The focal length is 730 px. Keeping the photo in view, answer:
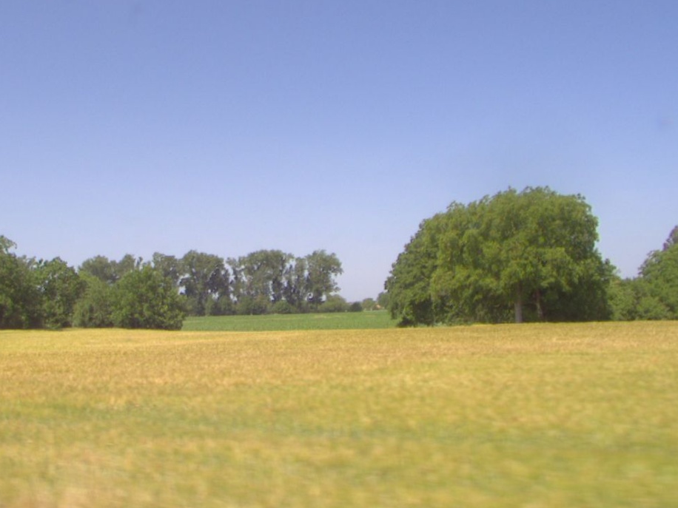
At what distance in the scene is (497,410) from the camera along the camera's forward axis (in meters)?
13.6

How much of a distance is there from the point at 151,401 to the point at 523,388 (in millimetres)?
8573

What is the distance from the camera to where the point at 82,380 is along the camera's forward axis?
21.2 metres

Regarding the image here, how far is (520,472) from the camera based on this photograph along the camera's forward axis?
8.47m

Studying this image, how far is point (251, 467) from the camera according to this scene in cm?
886

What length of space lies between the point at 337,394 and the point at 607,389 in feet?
19.7

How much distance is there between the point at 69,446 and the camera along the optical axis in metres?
10.0

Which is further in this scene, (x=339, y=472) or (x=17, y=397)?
(x=17, y=397)

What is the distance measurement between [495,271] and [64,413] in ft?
233

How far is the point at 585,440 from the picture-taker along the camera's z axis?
37.3 ft

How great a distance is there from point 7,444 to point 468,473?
6.63 m

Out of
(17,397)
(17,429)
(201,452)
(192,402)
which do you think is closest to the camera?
(201,452)

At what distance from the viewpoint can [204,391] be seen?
17748 mm

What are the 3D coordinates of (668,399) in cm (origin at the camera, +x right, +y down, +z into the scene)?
(621, 275, 1519)

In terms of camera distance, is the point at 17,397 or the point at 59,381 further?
the point at 59,381

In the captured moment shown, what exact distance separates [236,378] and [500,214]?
6576 centimetres

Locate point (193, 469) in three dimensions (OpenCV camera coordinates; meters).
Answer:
(-1.72, 2.46, 8.35)

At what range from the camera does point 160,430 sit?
1198 cm

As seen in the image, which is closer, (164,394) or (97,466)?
(97,466)

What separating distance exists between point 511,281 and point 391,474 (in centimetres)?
7505

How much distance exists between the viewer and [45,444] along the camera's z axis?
10.6 metres

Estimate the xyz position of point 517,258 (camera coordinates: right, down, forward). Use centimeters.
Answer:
(1816, 68, 8166)

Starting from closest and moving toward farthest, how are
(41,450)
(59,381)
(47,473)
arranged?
(47,473) < (41,450) < (59,381)
